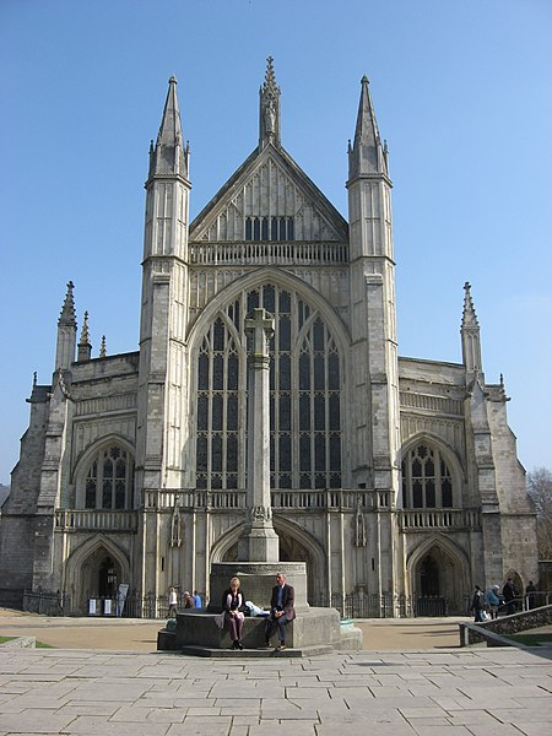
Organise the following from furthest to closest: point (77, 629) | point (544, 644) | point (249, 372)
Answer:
point (77, 629)
point (249, 372)
point (544, 644)

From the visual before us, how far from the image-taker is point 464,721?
27.2 ft

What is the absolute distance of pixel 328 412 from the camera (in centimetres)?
3459

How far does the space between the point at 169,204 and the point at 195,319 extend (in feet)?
17.3

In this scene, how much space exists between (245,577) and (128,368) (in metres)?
22.5

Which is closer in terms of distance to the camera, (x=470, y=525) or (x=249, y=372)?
(x=249, y=372)

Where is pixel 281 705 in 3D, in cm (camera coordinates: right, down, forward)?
(6, 388, 923)

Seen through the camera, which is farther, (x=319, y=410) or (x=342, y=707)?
(x=319, y=410)

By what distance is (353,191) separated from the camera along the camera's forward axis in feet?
118

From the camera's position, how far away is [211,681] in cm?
1088

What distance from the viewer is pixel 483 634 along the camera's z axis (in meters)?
16.8

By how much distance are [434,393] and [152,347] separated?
1249 centimetres

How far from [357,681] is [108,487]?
86.0 ft

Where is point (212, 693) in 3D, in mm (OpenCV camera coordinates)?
(-783, 4037, 9961)

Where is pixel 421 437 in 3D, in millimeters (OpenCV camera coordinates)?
(6314, 3010, 34906)

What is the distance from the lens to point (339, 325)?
35.3m

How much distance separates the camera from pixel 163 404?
33031 mm

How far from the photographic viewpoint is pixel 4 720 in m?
8.41

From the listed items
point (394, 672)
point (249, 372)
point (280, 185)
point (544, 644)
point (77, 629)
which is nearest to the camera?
point (394, 672)

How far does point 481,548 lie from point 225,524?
10.1 metres

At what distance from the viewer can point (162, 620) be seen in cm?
2978

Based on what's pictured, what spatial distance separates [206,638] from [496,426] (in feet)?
80.9

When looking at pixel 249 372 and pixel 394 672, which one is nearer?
pixel 394 672
